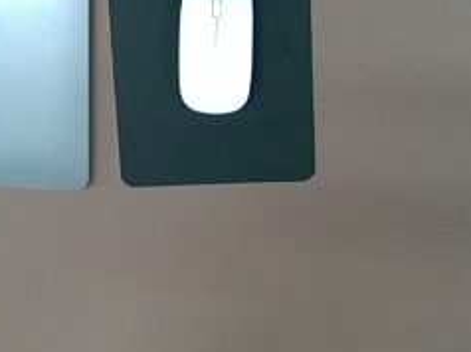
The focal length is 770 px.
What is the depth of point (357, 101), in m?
0.630
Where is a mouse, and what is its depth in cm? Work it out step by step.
Pixel: (214, 42)
Opposite edges: (179, 43), (252, 43)
Size in pixels = 252 − 179 = 73 px
Actual size ≈ 5.8 cm
Depth = focal length × actual size / size in pixels = 770 × 5.8 / 73 = 61.2 cm
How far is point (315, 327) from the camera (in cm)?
66.8
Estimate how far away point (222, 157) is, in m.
0.646
